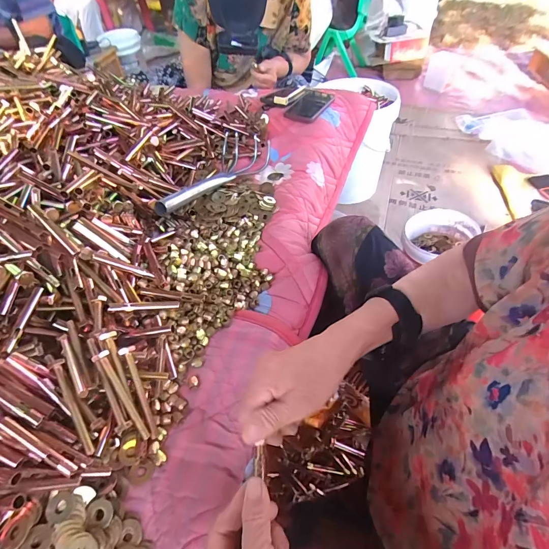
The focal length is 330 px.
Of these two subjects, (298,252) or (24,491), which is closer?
(24,491)

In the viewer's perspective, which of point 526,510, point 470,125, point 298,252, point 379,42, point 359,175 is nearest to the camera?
point 526,510

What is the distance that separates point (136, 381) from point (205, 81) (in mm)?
1240

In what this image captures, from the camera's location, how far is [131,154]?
0.595 m

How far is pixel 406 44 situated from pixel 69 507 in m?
2.701

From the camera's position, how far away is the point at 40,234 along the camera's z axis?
1.362ft

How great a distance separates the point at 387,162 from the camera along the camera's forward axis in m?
1.568

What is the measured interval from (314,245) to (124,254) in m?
0.298

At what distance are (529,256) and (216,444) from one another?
1.152ft

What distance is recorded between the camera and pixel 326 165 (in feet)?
2.445

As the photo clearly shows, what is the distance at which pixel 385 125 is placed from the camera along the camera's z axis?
114.8 centimetres

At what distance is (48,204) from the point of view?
1.531 ft

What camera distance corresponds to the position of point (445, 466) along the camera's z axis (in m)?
0.291

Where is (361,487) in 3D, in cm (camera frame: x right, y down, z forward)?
(11.7, 28.7, 44.3)

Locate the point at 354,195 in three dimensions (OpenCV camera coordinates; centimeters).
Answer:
(33.7, -33.2, 138.3)

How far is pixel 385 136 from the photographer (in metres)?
1.195

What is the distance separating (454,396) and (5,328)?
0.482 m

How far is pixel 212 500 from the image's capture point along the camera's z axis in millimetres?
327

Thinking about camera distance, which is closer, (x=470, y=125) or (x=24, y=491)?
(x=24, y=491)

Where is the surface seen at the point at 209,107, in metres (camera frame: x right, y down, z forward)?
(-0.176, -0.452, 0.888)

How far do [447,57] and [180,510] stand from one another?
2.856 metres

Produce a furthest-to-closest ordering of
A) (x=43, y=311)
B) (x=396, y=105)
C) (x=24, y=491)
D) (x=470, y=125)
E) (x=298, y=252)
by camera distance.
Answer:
(x=470, y=125), (x=396, y=105), (x=298, y=252), (x=43, y=311), (x=24, y=491)

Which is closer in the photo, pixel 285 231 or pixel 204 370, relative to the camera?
pixel 204 370
